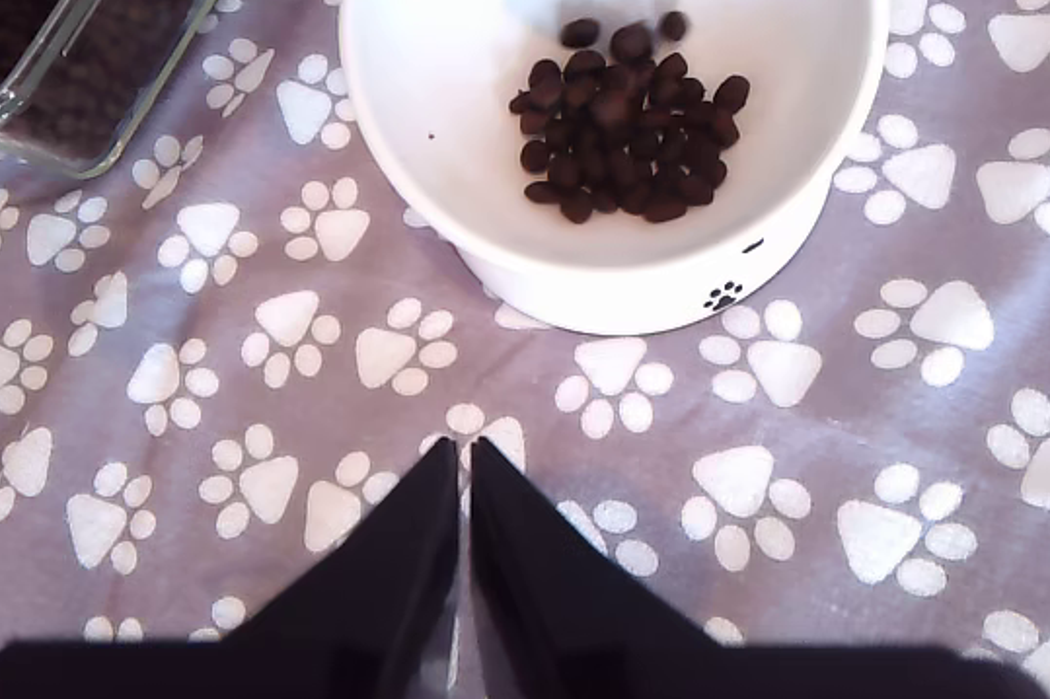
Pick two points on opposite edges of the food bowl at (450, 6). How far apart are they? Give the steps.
Physical size: about 12.6 cm
Edges: (350, 87), (881, 59)
Apparent size = sqrt((881 - 350)^2 + (87 - 59)^2) = 532 px
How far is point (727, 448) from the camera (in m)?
0.242
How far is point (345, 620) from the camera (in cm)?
8.1
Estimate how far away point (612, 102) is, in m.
0.236
